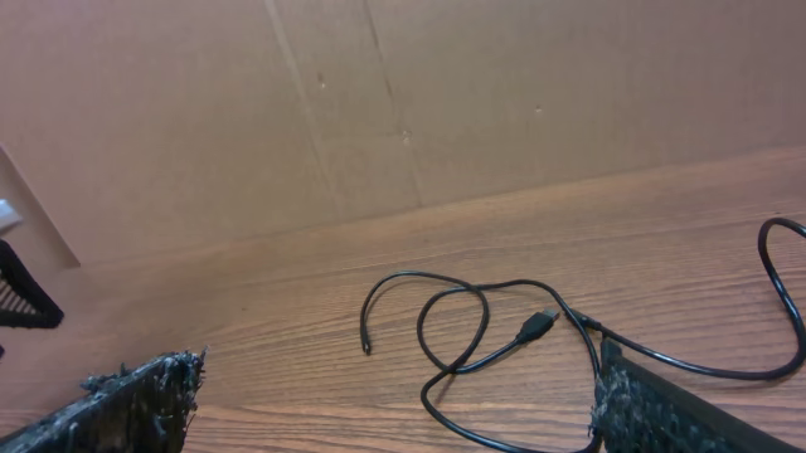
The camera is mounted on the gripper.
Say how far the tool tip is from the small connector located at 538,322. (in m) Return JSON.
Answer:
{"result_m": 0.284}
